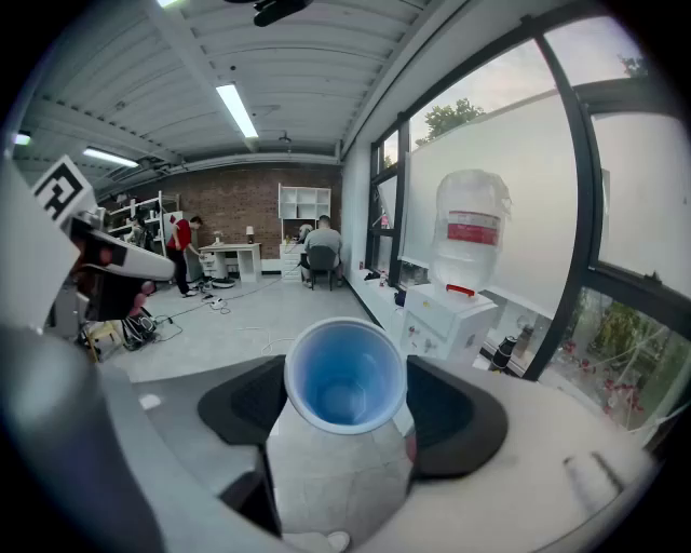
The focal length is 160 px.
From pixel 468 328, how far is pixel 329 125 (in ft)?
11.006

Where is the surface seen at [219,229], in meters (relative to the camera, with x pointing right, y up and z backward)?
(-2.814, 1.043, -3.065)

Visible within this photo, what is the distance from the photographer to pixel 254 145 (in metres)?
2.524

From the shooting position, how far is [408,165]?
5.335 feet

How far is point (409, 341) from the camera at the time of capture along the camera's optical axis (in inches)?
28.76

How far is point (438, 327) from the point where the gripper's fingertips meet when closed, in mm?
559

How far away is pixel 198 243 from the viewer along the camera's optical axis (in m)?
2.974

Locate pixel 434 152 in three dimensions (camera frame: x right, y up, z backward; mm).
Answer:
(856, 1177, -1221)

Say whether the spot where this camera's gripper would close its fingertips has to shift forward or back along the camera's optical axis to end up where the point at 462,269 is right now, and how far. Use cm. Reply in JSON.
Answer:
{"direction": "forward", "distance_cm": 38.6}

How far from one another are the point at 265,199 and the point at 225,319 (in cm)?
263.5

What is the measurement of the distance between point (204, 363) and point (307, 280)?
2115mm

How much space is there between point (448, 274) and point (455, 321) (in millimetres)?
174

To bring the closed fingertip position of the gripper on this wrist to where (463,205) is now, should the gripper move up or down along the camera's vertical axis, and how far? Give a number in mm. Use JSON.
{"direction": "up", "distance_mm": 287}

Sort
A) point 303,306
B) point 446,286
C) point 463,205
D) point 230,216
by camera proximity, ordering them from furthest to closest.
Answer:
point 230,216, point 303,306, point 446,286, point 463,205

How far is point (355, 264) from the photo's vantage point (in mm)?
2867

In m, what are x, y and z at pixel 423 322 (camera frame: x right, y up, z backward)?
(0.339, -0.201, -0.647)

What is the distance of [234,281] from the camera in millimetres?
2901

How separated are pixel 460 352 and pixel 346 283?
2.790 m

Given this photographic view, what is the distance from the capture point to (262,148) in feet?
9.257

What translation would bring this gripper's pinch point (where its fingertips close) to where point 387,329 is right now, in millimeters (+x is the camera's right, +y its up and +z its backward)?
(438, -501, -1484)

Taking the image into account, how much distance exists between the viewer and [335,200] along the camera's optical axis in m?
3.484

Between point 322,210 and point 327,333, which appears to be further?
point 322,210

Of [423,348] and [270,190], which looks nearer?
[423,348]

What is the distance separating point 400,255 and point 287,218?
2397 millimetres

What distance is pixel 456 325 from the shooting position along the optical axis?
457 millimetres

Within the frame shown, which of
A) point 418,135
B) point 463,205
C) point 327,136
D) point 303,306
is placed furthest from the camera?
point 327,136

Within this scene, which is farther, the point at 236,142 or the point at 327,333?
the point at 236,142
